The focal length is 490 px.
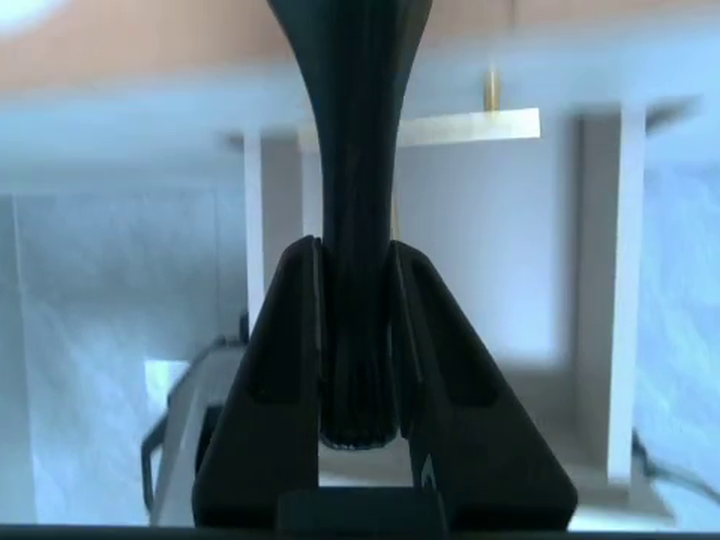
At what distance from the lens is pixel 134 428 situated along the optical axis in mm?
1195

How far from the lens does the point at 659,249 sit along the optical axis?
919 mm

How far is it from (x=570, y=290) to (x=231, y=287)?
0.751 metres

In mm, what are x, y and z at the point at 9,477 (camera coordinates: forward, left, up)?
(1151, 886, -527)

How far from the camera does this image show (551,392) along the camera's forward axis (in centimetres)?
61.1

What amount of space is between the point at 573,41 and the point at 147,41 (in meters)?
0.190

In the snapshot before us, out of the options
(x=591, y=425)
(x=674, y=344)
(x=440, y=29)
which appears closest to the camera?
(x=440, y=29)

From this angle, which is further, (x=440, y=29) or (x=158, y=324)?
(x=158, y=324)

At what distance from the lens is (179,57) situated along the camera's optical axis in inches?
8.78

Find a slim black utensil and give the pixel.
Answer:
[350, 122]

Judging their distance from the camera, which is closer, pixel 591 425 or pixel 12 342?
pixel 591 425

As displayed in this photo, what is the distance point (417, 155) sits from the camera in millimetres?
609

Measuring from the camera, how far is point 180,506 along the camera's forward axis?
819mm

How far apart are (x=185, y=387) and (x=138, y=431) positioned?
491 mm

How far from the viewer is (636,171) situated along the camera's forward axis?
1.492 ft

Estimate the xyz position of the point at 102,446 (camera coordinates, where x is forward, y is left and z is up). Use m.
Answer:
(1.214, 0.672, -0.461)

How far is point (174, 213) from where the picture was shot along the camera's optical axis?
111.0 cm

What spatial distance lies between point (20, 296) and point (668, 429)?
4.818ft
